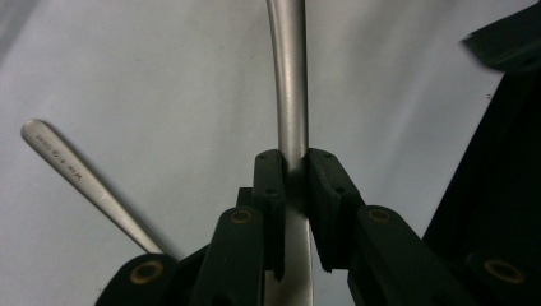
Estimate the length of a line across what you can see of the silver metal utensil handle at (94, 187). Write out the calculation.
Actual span ≈ 1.0 cm
Opposite edges: (86, 197), (100, 182)
Apparent span = √((100 - 86)² + (197 - 182)²) = 21 px
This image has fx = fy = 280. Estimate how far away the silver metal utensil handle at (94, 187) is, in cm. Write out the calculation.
Distance = focal length · actual span / apparent span = 280 · 1.0 / 21 = 13.3 cm
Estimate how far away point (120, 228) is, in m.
0.14
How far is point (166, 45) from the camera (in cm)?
14.3
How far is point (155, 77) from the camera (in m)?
0.14
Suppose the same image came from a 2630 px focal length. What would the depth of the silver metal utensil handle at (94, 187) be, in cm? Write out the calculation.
Distance = focal length · actual span / apparent span = 2630 · 1.0 / 21 = 125.2 cm
